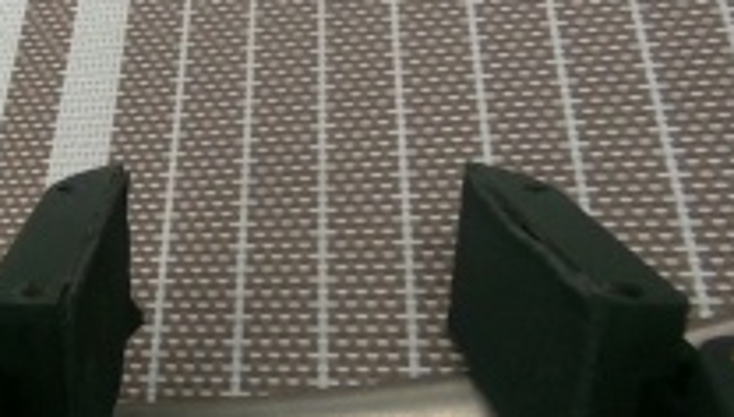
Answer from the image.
**Pixel (x=358, y=288) further away than pixel (x=460, y=323)? Reply YES or NO.**
YES

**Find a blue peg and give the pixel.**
I can't spot any blue peg.

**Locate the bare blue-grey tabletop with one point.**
I can't find the bare blue-grey tabletop in this picture.

